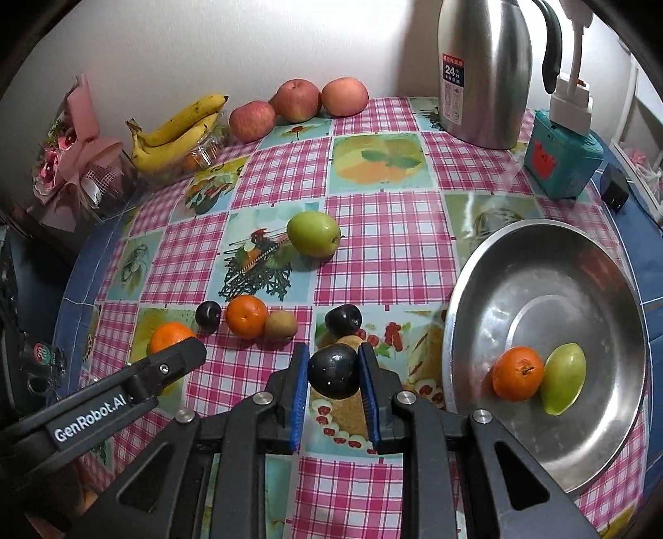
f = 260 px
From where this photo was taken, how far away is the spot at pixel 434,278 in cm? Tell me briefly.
Close to 19.7 cm.
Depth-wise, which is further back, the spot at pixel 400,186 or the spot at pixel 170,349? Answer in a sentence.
The spot at pixel 400,186 is farther.
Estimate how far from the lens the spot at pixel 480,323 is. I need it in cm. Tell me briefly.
16.9 cm.
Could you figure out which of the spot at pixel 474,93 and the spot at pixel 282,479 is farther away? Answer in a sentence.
The spot at pixel 474,93 is more distant.
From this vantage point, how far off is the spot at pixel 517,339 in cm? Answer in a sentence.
It's 15.8 cm away.
